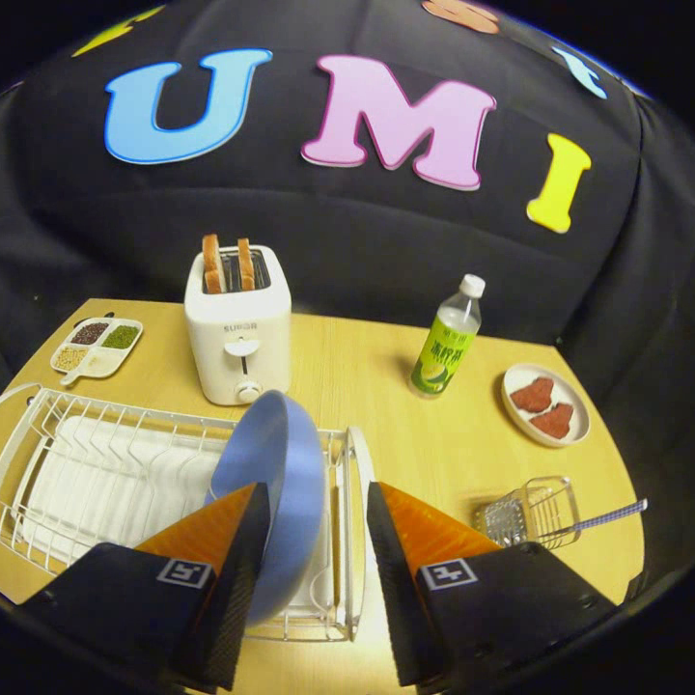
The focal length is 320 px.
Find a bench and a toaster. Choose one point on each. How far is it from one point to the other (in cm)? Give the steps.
Bench: at (378, 385), depth ≈ 47.5 cm
Toaster: at (239, 327), depth ≈ 31.2 cm
Offset across the image ≈ 18.6 cm
Depth offset = 47.5 - 31.2 = 16.3 cm
Distance = √(offset across the image² + depth offset²) = √(18.6² + 16.3²) = 24.7 cm
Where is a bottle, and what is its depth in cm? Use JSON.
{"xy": [447, 342], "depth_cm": 38.5}
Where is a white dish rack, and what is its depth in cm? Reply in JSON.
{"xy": [87, 473], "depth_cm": 27.1}
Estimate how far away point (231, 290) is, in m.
0.34
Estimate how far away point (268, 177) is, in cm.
43.8
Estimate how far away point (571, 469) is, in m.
0.36
